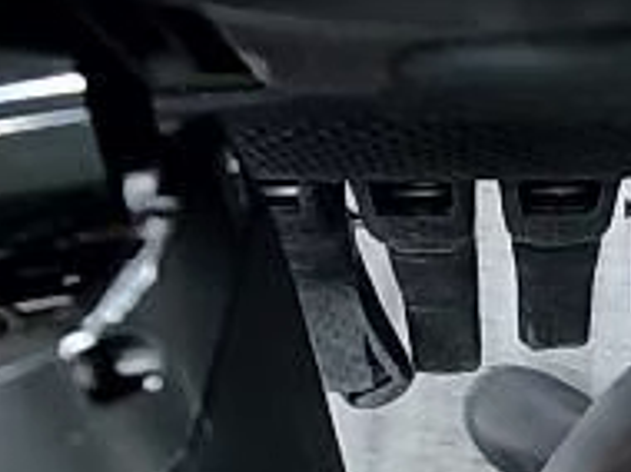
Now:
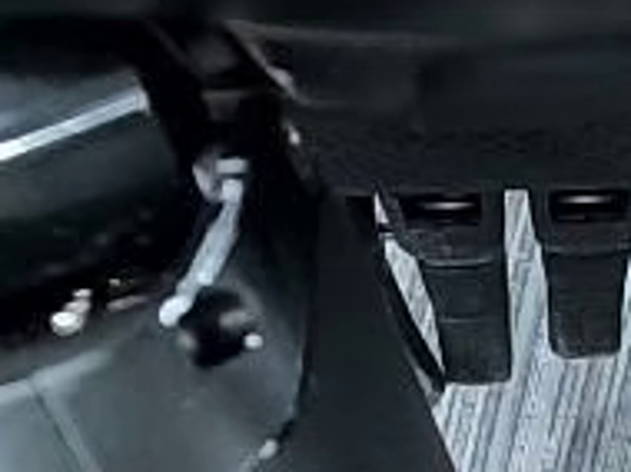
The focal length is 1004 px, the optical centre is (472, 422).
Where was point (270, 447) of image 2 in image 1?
moved
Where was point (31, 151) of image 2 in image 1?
moved
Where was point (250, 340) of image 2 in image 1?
moved
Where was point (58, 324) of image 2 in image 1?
moved
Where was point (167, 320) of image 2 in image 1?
moved
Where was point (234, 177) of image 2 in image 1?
moved
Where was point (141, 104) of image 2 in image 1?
moved
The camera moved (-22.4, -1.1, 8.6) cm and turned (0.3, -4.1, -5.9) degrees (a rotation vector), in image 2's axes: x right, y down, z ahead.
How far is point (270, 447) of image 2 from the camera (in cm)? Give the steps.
Same point in image 1: it moved, so can't triangulate
Depth by eye ≈ 6.2 cm
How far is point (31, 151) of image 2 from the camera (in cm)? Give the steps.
Same point in image 1: it moved, so can't triangulate
Depth by eye ≈ 5.5 cm
